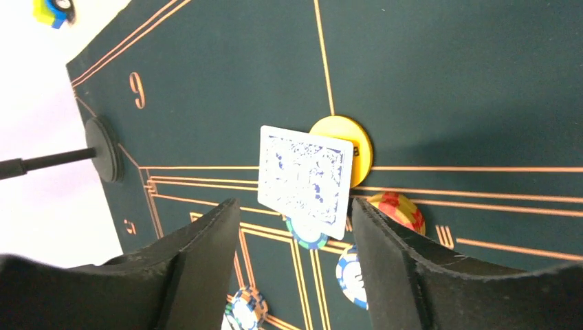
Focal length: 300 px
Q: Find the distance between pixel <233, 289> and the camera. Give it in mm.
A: Its depth is about 336 millimetres.
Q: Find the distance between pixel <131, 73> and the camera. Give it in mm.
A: Its depth is about 364 millimetres.
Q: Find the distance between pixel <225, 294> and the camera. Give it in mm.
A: Its depth is about 127 millimetres.
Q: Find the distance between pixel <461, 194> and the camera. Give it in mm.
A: Its depth is about 152 millimetres.
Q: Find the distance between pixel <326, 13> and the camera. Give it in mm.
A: Its depth is about 175 millimetres.
